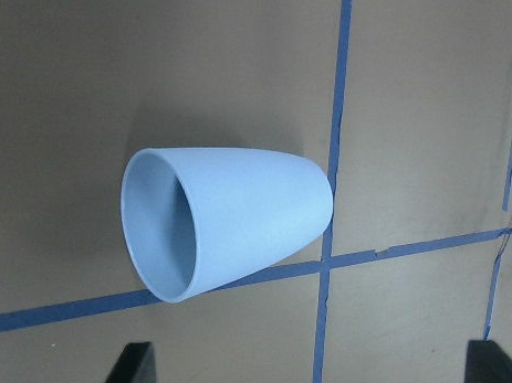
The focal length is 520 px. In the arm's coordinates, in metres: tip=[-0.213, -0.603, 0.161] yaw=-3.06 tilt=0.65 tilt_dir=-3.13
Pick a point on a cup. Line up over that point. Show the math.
Cup: at (212, 214)
Where the gripper would land: (123, 241)
Gap right in the picture ≈ 0.021 m
Gap up in the picture ≈ 0.023 m
Picture right, in the arm's axes = (cos(yaw), sin(yaw)) = (cos(-3.06), sin(-3.06)) = (-0.997, -0.082)
Picture up, in the arm's axes = (-sin(yaw), cos(yaw)) = (0.082, -0.997)
Move = gap right * picture right + gap up * picture up = 0.021 * (-0.997, -0.082) + 0.023 * (0.082, -0.997) = (-0.019, -0.025) m
Goal = tip + move = (-0.213, -0.603) + (-0.019, -0.025) = (-0.232, -0.628) m
Length of the move = sqrt((-0.019)^2 + (-0.025)^2) = 0.031 m
Lined up before moving (within 0.02 m)? 0.031 >= 0.02, so no
